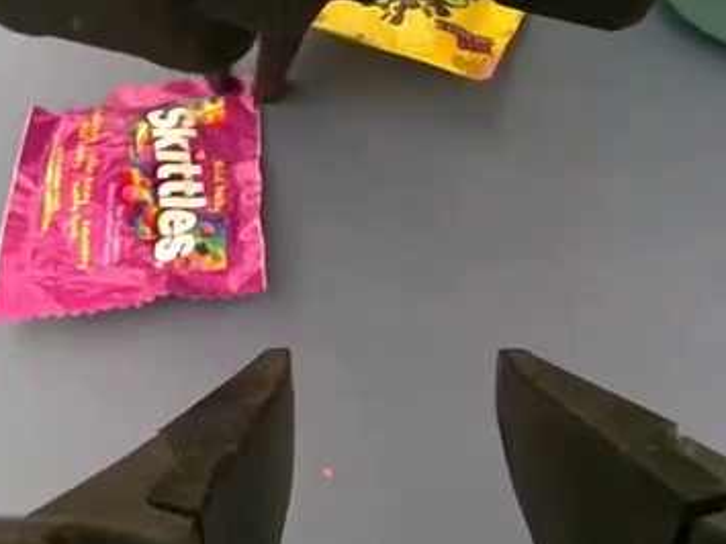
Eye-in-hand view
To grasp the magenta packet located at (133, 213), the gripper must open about 8.0 centimeters.
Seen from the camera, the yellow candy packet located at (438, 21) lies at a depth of 20.1 centimeters.
